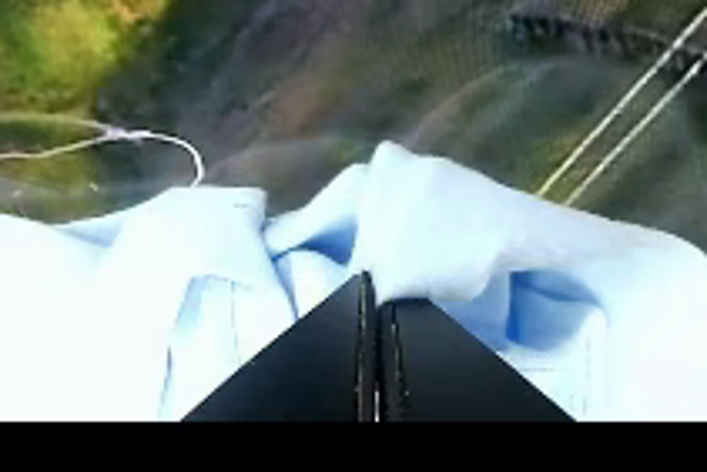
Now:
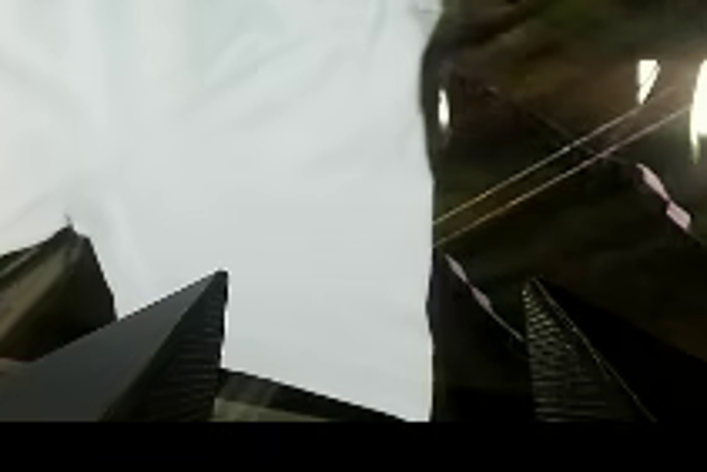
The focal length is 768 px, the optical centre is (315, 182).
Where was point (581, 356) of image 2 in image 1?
on the gripper
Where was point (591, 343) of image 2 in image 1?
on the gripper
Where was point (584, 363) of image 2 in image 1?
on the gripper
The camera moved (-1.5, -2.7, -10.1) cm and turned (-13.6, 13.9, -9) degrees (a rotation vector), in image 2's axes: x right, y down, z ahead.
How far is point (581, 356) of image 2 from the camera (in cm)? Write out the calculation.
Same point in image 1: it moves with the camera, so can't triangulate
Estimated depth ≈ 13.6 cm
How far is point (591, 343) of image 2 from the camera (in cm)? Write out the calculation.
Same point in image 1: it moves with the camera, so can't triangulate
Estimated depth ≈ 13.2 cm
